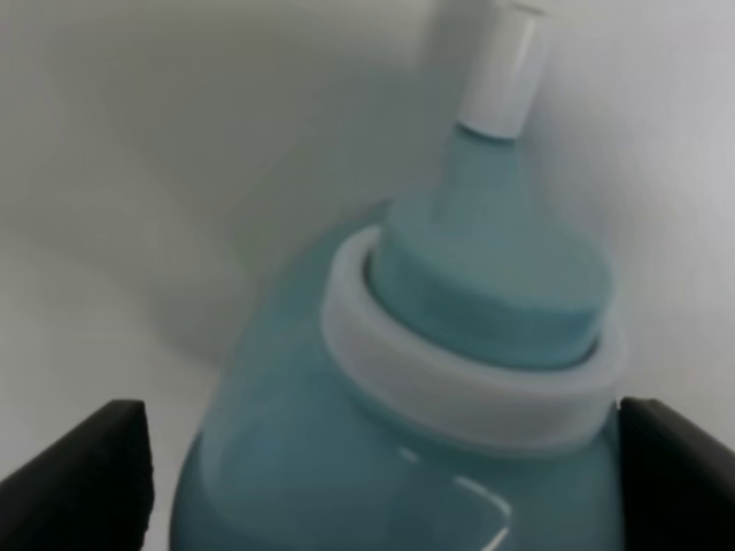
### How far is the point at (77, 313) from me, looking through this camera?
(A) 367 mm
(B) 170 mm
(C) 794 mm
B

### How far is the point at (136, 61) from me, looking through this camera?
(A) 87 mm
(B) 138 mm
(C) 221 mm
B

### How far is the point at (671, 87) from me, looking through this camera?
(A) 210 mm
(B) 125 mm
B

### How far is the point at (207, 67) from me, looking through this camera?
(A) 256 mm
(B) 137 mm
B

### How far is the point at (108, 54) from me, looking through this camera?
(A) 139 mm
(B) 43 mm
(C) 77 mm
A

